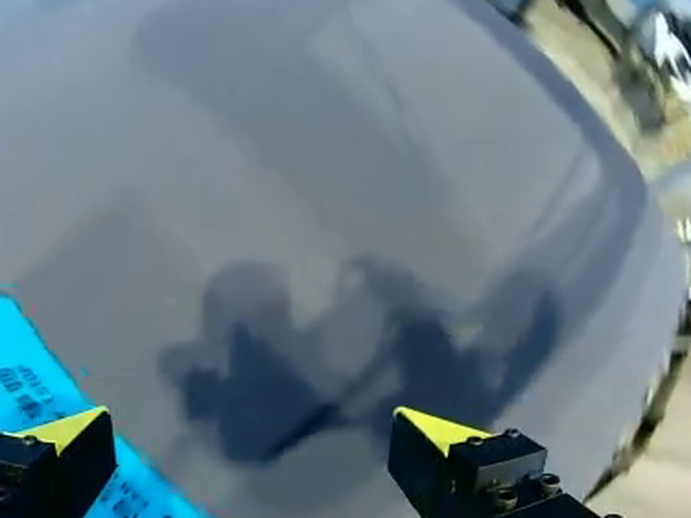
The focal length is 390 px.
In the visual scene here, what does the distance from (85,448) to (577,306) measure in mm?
430

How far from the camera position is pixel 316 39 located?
351 millimetres

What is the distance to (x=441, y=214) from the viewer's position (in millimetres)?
343

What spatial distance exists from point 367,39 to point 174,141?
224 millimetres

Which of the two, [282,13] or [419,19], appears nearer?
[282,13]

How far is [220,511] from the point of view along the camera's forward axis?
26.2 centimetres

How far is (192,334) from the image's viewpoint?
28.2 cm

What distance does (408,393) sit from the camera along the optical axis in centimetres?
31.1

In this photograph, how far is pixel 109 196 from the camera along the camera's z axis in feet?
0.932

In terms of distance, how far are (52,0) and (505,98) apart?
1.822 feet

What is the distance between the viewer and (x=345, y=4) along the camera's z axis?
0.368m

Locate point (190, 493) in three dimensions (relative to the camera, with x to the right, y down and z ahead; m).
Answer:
(-0.117, 0.194, 0.260)

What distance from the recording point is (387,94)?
35.4 cm

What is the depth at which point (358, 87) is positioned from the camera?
13.73 inches

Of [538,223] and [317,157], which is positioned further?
[538,223]

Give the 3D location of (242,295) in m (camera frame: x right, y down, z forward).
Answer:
(-0.080, 0.029, 0.295)

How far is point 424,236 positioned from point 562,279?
0.553ft

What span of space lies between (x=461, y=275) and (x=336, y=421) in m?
0.163

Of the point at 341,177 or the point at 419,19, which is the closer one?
the point at 341,177

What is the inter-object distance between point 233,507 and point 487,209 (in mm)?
347

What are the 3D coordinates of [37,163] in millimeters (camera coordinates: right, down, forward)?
(-281, -95, 273)
